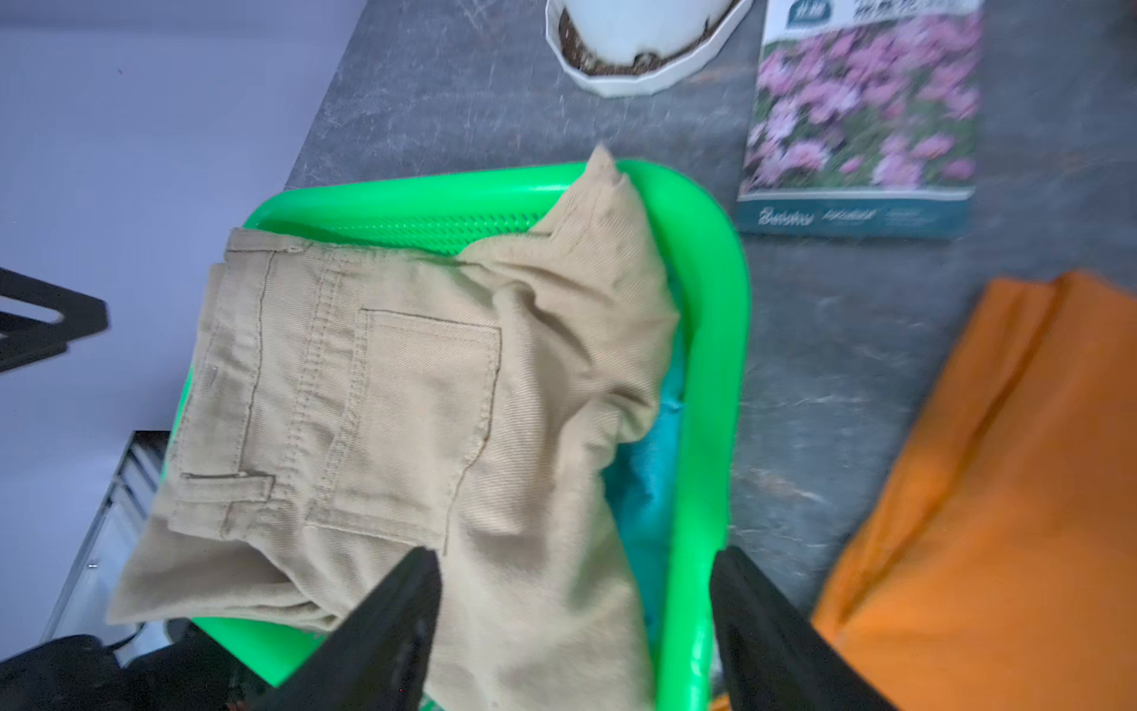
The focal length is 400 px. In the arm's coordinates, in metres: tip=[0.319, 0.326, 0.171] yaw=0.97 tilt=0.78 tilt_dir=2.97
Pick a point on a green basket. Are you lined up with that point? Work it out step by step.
Green basket: at (432, 213)
Spot straight below the gripper: (661, 509)
Offset right in the picture ≈ -0.117 m
Offset up in the picture ≈ 0.153 m
Picture right, in the arm's axes = (cos(yaw), sin(yaw)) = (cos(0.97), sin(0.97)) = (0.565, 0.825)
Picture up, in the arm's axes = (-sin(yaw), cos(yaw)) = (-0.825, 0.565)
Move = offset right * picture right + offset up * picture up = -0.117 * (0.565, 0.825) + 0.153 * (-0.825, 0.565) = (-0.192, -0.010) m
Target = tip + move = (0.319, 0.326) + (-0.192, -0.010) = (0.127, 0.316) m
Length of the move = sqrt((-0.192)^2 + (-0.010)^2) = 0.192 m
Lined up (within 0.02 m)? 0.192 >= 0.02, so no
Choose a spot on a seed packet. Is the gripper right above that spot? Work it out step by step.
Seed packet: at (866, 102)
Spot straight below the gripper: (661, 509)
Offset right in the picture ≈ 0.122 m
Offset up in the picture ≈ 0.210 m
Picture right, in the arm's axes = (cos(yaw), sin(yaw)) = (cos(0.97), sin(0.97)) = (0.565, 0.825)
Picture up, in the arm's axes = (-sin(yaw), cos(yaw)) = (-0.825, 0.565)
Move = offset right * picture right + offset up * picture up = 0.122 * (0.565, 0.825) + 0.210 * (-0.825, 0.565) = (-0.104, 0.219) m
Target = tip + move = (0.319, 0.326) + (-0.104, 0.219) = (0.215, 0.545) m
Length of the move = sqrt((-0.104)^2 + 0.219^2) = 0.242 m
Lined up (within 0.02 m)? 0.242 >= 0.02, so no
